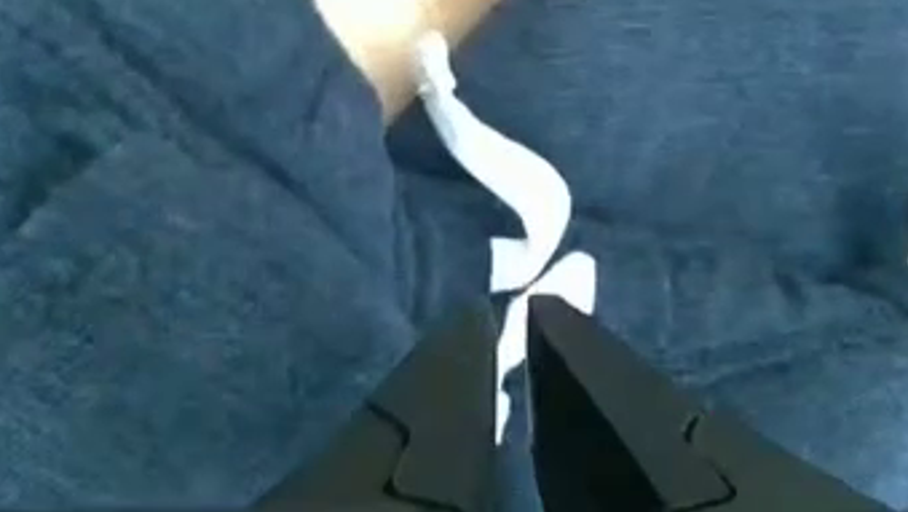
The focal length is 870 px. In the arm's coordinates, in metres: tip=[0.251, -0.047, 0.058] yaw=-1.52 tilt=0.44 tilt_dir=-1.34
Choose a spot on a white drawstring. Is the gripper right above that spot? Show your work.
White drawstring: at (526, 186)
Where the gripper would land: (414, 254)
Gap right in the image ≈ 0.024 m
Gap up in the image ≈ 0.006 m
Image right, in the arm's axes = (cos(yaw), sin(yaw)) = (cos(-1.52), sin(-1.52)) = (0.051, -0.999)
Image up, in the arm's axes = (-sin(yaw), cos(yaw)) = (0.999, 0.051)
Move = gap right * image right + gap up * image up = 0.024 * (0.051, -0.999) + 0.006 * (0.999, 0.051) = (0.007, -0.024) m
Target = tip + move = (0.251, -0.047) + (0.007, -0.024) = (0.258, -0.071) m
Distance to move = sqrt(0.007^2 + (-0.024)^2) = 0.025 m
Lined up (within 0.02 m)? 0.025 >= 0.02, so no
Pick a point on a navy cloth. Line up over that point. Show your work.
Navy cloth: at (41, 218)
Where the gripper would land: (414, 254)
Gap right in the image ≈ -0.051 m
Gap up in the image ≈ 0.021 m
Image right, in the arm's axes = (cos(yaw), sin(yaw)) = (cos(-1.52), sin(-1.52)) = (0.051, -0.999)
Image up, in the arm's axes = (-sin(yaw), cos(yaw)) = (0.999, 0.051)
Move = gap right * image right + gap up * image up = -0.051 * (0.051, -0.999) + 0.021 * (0.999, 0.051) = (0.018, 0.052) m
Target = tip + move = (0.251, -0.047) + (0.018, 0.052) = (0.269, 0.005) m
Distance to move = sqrt(0.018^2 + 0.052^2) = 0.055 m
Already lined up (within 0.02 m)? 0.055 >= 0.02, so no
